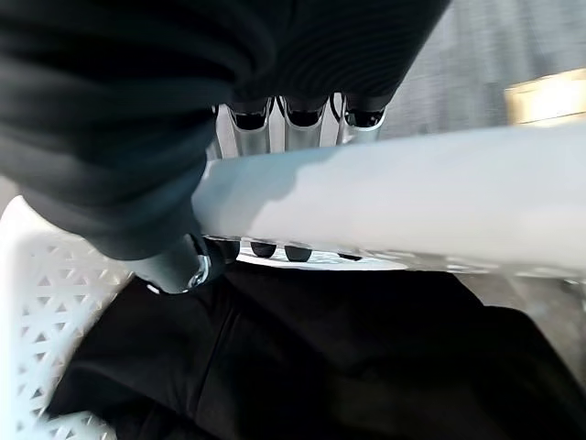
> The spot at pixel (15, 203) vs the spot at pixel (279, 90): is the first one nearer the camera?
No
> Please tell me the depth of the spot at pixel (534, 194) as seen from the camera. In mm, please. A rough figure will do. Just the number.
60
> How much distance lies between the spot at pixel (534, 194) and the spot at pixel (279, 90), point to point? In mm, please. A rough figure will do. Just the number.
61
> The spot at pixel (393, 220) — depth? In mm, please. A rough figure will do. Just the number.
75
> Judging from the image, how far is the spot at pixel (190, 174) from the spot at pixel (137, 98)? In mm, please. A rough figure will do. Just the number.
22
> please estimate depth for the spot at pixel (137, 98)
In mm, please. A rough figure will do. Just the number.
42
> Along the viewing direction, how far away is the spot at pixel (190, 174)? In mm, please. A rough figure will do. Just the number.
63
> Give me the depth of the spot at pixel (535, 237). In mm, please. A rough figure will do. Just the number.
62
